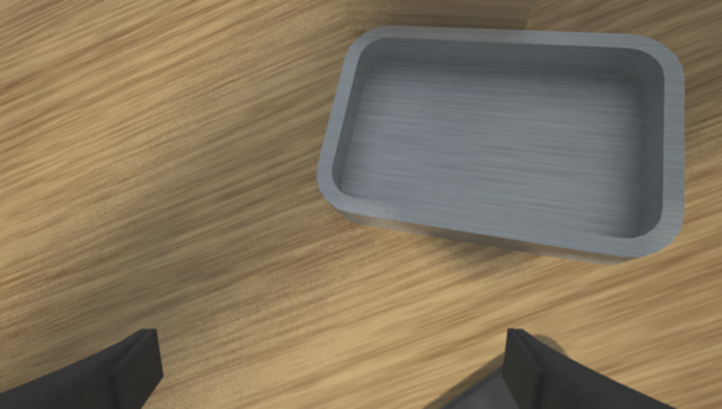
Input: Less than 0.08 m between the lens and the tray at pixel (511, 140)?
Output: no
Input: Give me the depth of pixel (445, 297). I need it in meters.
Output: 0.171 m
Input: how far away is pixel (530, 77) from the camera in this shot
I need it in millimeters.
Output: 190 mm
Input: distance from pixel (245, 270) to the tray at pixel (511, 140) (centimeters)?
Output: 14.6 cm
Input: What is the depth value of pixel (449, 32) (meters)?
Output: 0.184 m
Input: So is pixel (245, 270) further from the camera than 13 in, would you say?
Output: no
